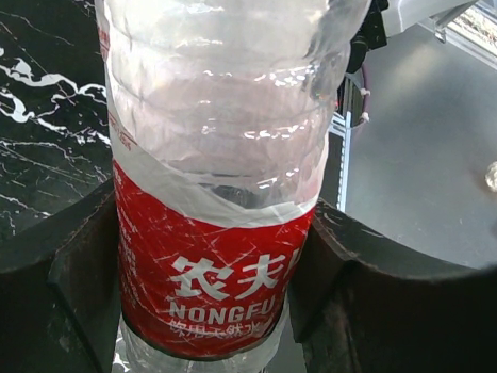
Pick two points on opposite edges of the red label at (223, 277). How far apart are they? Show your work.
True size ≈ 4.2 cm
Opposite edges: (119, 252), (285, 293)
Size in pixels = √((285 − 119)² + (293 − 252)²) = 171 px
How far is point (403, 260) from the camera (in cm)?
7.4
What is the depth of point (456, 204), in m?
0.546
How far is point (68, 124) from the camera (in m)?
0.392
